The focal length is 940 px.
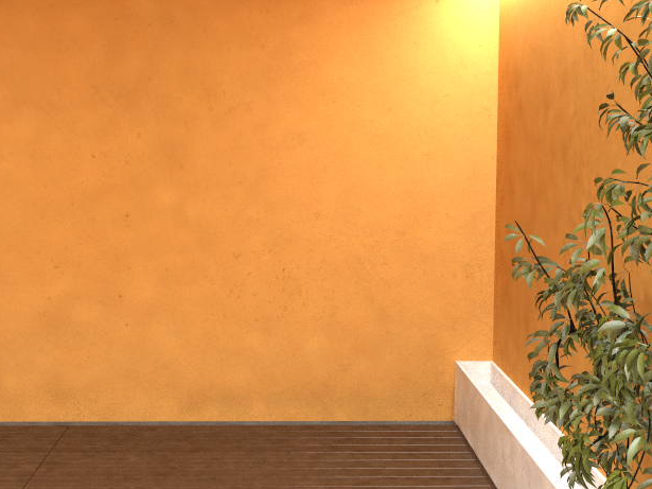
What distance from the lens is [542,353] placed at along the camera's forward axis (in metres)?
5.11

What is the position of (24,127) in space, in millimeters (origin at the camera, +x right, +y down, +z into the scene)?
(-1930, -747, 5976)

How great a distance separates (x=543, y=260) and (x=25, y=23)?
3914 millimetres

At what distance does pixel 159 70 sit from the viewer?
235 inches

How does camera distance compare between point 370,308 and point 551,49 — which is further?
point 370,308

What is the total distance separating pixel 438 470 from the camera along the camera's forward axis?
5.35m

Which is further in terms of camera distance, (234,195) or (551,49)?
(234,195)

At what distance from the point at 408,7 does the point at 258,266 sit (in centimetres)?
194

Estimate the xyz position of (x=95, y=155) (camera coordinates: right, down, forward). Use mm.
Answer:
(-1482, -574, 6021)

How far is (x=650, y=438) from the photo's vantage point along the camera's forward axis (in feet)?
9.65

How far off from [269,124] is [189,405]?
6.27 ft

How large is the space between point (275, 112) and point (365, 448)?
2.17 m

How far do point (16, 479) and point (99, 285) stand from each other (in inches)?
55.9

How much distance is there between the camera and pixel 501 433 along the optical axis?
4.98 meters

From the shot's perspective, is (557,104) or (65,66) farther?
(65,66)

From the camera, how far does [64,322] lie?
6128 mm

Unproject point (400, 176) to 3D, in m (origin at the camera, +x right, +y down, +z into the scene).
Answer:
(0.48, -0.44, 6.13)

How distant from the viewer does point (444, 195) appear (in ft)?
20.2

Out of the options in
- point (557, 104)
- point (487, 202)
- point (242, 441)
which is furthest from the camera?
point (487, 202)

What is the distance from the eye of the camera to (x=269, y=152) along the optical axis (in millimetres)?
6073

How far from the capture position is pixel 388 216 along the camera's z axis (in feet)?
20.2

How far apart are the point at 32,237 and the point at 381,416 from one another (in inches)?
101

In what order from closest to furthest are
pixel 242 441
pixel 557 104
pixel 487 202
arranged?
pixel 557 104
pixel 242 441
pixel 487 202
